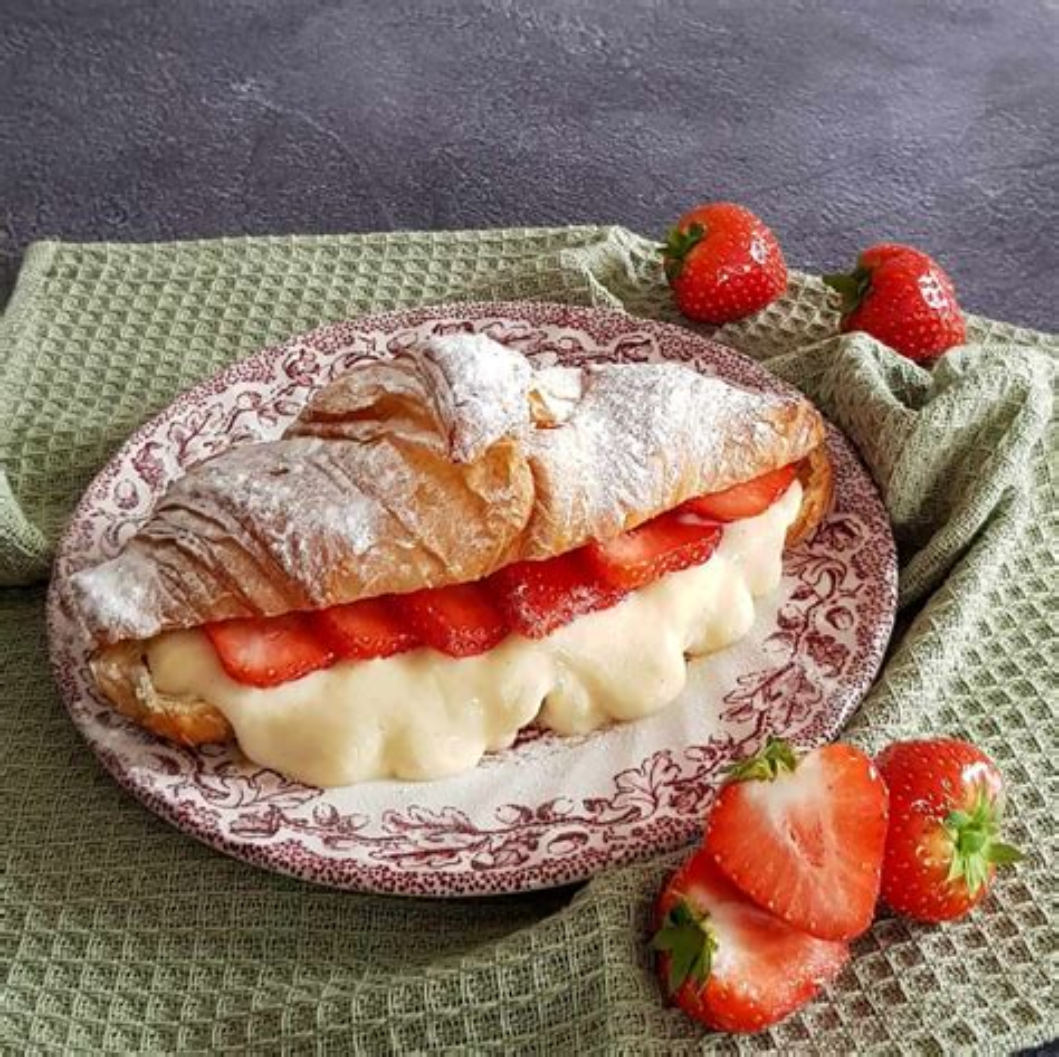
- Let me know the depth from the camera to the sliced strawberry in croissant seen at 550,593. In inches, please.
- 25.3 in
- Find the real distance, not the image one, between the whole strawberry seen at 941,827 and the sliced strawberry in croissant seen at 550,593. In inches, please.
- 4.5 in
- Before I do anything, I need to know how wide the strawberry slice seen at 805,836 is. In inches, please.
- 1.5 in
